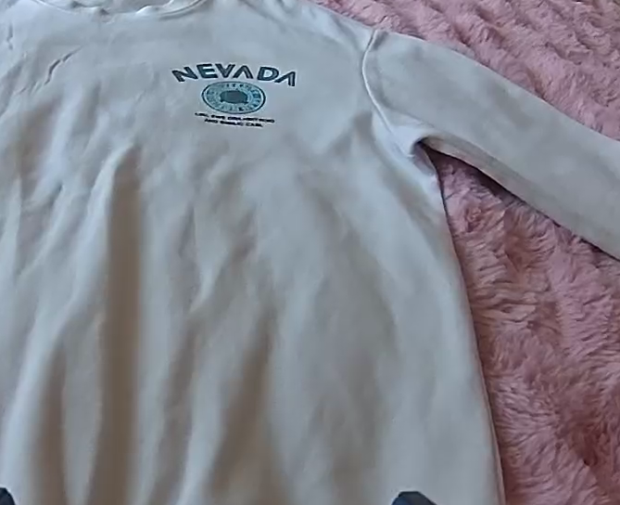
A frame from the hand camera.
Which is nearer to the camera, would you say: pixel column 148, row 127 or pixel column 273, row 13?

Between pixel column 148, row 127 and pixel column 273, row 13, the one more in the foreground is pixel column 148, row 127.

Which object has the greater depth, pixel column 237, row 89 or pixel column 39, row 236?

Depth comparison of pixel column 237, row 89 and pixel column 39, row 236: the farther is pixel column 237, row 89.

Can you tell how far pixel column 445, row 462 is from the camera?

Pixel column 445, row 462 is at a depth of 32.7 cm.

Measure pixel column 237, row 89 to pixel column 445, row 462, straight line.

The 3D distance between pixel column 237, row 89 and pixel column 445, row 462 comes to 32.8 cm.

If I'm looking through this camera, how far away is pixel column 496, row 45?

Measured from the camera, pixel column 496, row 45 is 68.8 cm away.

What is the depth value of pixel column 548, row 474?

The z-distance from the camera to pixel column 548, row 474 is 32.9 cm.

